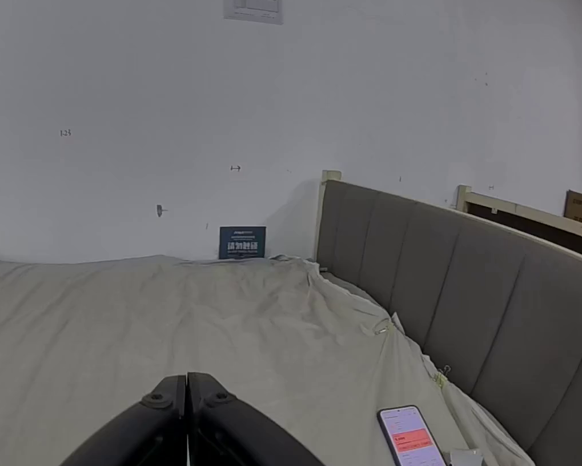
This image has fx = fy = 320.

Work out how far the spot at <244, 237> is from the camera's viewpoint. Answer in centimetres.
121.0

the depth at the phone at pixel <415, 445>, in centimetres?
41.6

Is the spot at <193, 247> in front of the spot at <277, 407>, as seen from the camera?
No

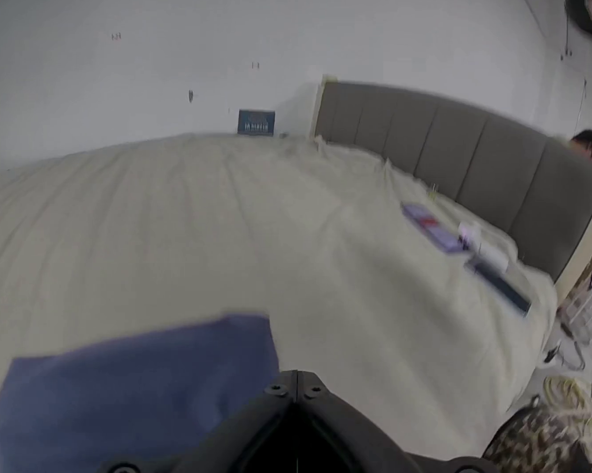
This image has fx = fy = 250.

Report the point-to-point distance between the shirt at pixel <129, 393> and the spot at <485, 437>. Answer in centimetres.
32.7

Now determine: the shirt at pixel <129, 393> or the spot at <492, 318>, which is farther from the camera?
spot at <492, 318>

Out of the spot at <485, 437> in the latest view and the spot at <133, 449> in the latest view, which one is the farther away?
spot at <485, 437> in the latest view

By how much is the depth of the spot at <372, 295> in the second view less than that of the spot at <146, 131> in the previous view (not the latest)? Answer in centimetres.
70.1

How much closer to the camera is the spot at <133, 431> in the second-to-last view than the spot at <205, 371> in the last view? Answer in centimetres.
10.8

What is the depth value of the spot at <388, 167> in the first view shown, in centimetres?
137.3

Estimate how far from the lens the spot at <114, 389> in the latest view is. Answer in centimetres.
13.4

